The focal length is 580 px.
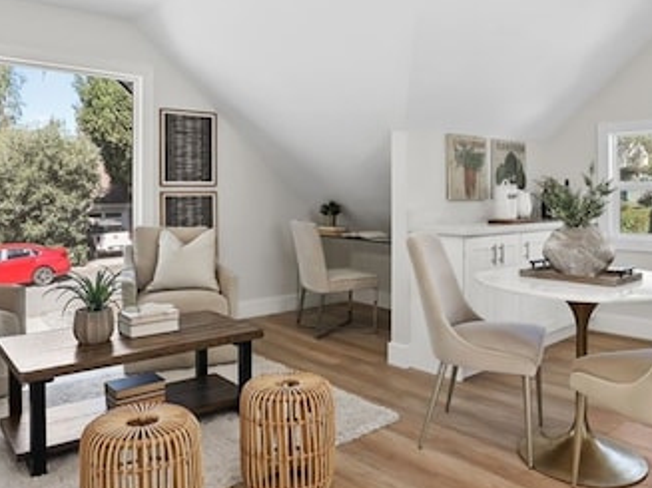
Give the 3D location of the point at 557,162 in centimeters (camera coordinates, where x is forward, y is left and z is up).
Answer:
(487, -200, 71)

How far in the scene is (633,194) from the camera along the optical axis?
14.9ft

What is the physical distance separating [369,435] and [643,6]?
3376 mm

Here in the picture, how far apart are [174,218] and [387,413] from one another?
2610 millimetres

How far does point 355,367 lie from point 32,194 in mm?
2783

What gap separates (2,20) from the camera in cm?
392

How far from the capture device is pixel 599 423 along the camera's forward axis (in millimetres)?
2952

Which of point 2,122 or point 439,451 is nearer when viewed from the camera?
point 439,451

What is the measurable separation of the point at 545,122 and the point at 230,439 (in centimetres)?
351

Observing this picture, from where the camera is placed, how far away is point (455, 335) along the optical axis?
103 inches

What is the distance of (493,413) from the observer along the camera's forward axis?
3.09 m

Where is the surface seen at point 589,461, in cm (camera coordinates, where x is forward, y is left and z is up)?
(247, -110, -90)

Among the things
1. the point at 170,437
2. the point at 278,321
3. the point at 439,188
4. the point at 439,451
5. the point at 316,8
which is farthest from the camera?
the point at 278,321

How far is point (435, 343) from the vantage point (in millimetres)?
2702

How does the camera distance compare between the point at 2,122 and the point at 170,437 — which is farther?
the point at 2,122

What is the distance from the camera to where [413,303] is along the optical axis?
3826 mm

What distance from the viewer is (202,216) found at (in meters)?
4.99

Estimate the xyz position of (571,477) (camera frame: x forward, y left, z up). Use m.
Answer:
(2.36, -0.98, -0.92)

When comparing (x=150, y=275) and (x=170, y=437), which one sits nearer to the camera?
(x=170, y=437)

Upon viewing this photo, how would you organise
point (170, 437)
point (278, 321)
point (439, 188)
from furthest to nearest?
point (278, 321) > point (439, 188) > point (170, 437)

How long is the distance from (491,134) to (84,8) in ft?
10.5

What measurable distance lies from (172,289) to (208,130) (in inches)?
64.9

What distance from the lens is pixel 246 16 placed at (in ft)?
12.0
